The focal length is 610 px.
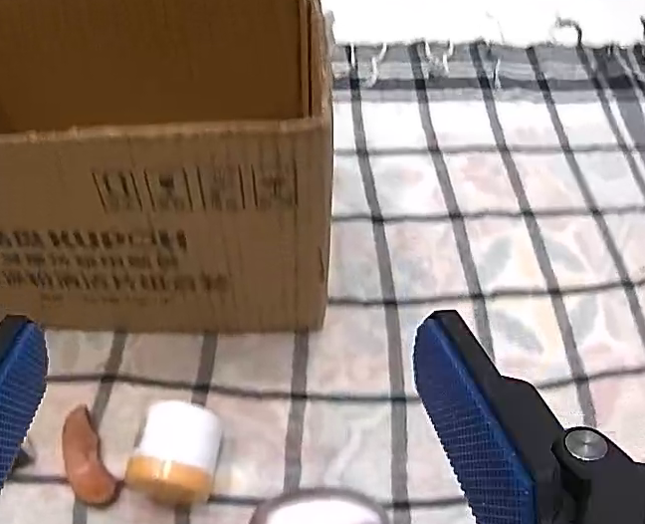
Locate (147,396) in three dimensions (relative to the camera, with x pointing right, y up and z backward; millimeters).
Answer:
(-90, -74, -313)

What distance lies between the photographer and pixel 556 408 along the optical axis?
31.2cm

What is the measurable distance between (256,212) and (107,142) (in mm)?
67

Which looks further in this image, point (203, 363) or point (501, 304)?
point (501, 304)

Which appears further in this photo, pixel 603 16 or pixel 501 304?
pixel 603 16

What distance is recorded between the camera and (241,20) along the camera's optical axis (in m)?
0.33

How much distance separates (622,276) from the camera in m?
0.36

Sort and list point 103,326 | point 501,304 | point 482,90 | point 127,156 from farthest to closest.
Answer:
1. point 482,90
2. point 501,304
3. point 103,326
4. point 127,156

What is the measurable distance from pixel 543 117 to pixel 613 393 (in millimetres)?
227

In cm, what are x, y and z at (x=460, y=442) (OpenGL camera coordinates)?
(2.4, -3.1, -9.9)

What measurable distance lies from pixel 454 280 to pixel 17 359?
0.29 meters

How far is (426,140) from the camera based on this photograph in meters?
0.43

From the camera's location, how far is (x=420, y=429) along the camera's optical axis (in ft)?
1.01

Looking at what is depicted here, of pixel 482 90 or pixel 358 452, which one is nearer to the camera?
pixel 358 452

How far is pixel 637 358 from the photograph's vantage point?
32.7 cm

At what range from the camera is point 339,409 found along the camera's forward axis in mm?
314

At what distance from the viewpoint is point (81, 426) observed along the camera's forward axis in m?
0.29

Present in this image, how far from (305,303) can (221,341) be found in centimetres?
5.8

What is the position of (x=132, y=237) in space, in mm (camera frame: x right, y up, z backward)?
(-82, 10, -258)

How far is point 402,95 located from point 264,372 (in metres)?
0.25

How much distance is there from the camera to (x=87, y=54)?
0.34m

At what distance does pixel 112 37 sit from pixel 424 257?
22.9 cm

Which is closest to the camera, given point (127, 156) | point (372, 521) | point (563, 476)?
point (563, 476)
